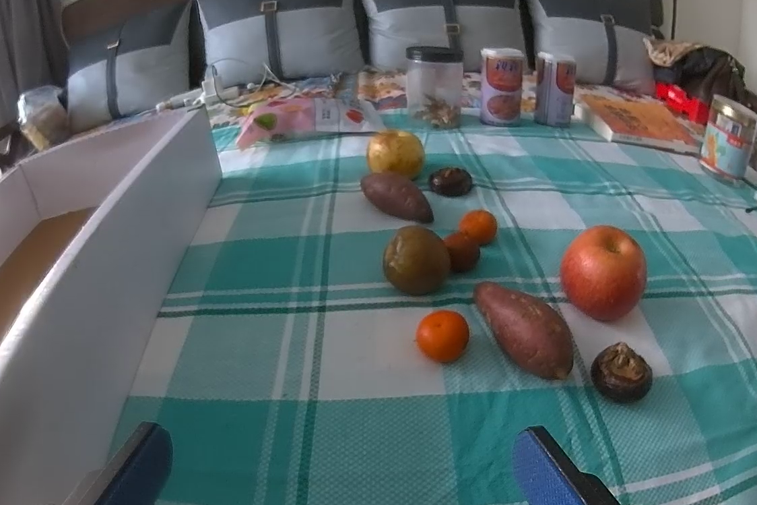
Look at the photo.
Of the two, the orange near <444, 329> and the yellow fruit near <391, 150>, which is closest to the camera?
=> the orange
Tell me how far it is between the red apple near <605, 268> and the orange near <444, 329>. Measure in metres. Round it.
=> 0.12 m
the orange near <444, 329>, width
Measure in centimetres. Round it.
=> 3 cm
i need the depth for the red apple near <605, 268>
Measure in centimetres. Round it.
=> 23 cm
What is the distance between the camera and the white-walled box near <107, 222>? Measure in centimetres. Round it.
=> 24 cm
